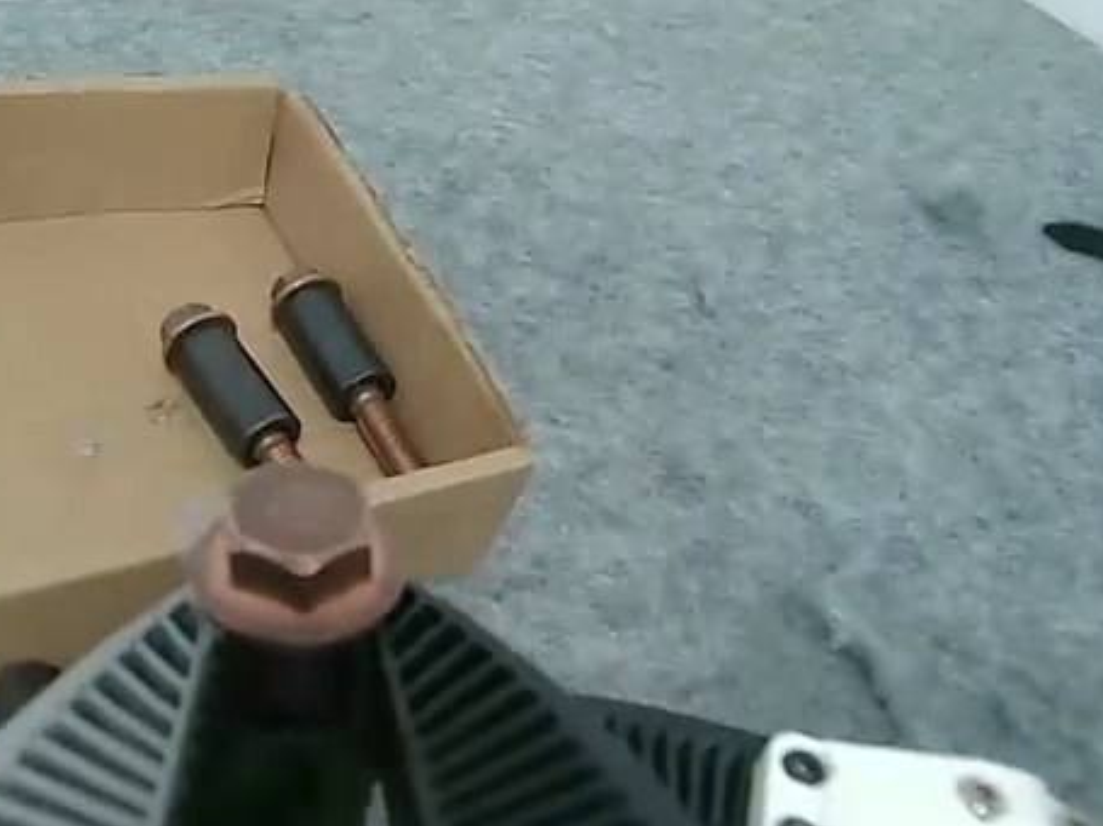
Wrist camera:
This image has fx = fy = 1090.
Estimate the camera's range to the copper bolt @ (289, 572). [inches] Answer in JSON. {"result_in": 4.3}
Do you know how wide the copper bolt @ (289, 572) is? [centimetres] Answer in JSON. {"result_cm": 1.9}
